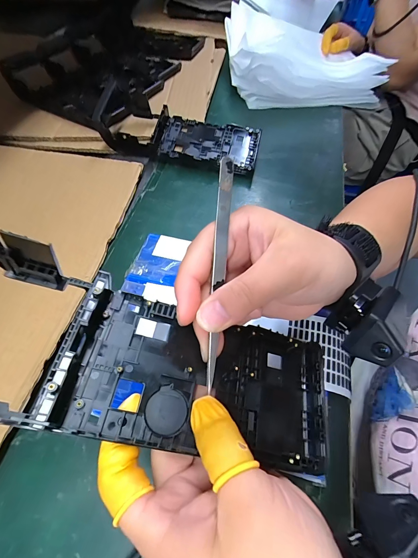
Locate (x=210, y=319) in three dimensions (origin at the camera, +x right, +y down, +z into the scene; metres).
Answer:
(0.001, 0.021, 0.139)

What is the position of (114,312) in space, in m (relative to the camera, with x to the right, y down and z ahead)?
(-0.054, 0.020, 0.158)

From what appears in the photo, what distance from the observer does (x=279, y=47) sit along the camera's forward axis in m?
0.44

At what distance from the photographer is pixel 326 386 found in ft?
0.75

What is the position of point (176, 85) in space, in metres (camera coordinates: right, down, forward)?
(-0.058, -0.344, 0.499)

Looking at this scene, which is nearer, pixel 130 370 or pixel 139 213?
pixel 130 370

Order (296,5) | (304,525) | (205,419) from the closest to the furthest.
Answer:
(304,525)
(205,419)
(296,5)

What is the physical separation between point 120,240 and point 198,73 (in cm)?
39.0

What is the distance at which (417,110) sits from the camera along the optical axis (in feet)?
2.27

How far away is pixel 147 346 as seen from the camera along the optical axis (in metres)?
0.15

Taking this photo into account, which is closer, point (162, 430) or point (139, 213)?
point (162, 430)

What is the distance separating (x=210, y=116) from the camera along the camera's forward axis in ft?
1.60

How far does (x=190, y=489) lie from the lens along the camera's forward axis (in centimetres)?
12.3

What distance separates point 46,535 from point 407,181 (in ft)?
1.40

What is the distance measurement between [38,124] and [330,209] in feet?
1.60

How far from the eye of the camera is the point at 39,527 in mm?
190

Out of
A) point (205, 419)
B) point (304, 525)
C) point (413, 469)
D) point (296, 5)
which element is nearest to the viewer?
point (304, 525)

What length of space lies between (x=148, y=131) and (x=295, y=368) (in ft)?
1.34

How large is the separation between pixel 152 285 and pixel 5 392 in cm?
14.4

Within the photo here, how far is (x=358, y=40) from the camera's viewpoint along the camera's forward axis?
2.051 feet

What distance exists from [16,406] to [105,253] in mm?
159

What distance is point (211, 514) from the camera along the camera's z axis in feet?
0.36

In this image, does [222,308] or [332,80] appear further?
[332,80]
